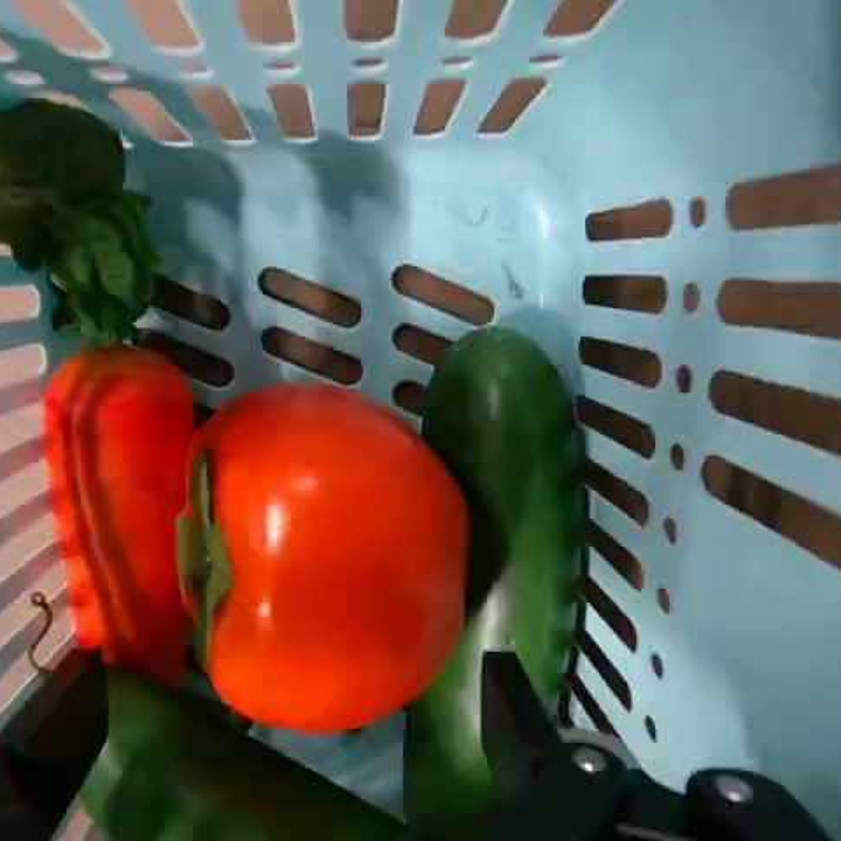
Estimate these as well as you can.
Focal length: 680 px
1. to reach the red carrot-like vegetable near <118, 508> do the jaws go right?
no
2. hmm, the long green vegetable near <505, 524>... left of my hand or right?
For alignment with the long green vegetable near <505, 524>, the direction of travel is right.
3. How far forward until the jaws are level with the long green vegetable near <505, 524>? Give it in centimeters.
Along where the gripper points, the separation between its tips and the long green vegetable near <505, 524> is 2.9 cm.
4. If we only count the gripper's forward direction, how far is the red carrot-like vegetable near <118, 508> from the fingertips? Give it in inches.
The forward distance from the fingertips along the gripper's axis to the red carrot-like vegetable near <118, 508> is 1.3 in.
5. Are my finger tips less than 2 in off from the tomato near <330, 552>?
yes
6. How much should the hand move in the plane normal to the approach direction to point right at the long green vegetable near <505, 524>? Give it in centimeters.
Aligning the claw with the long green vegetable near <505, 524> in the gripper's own frame takes 5.4 cm right and 2.4 cm up.
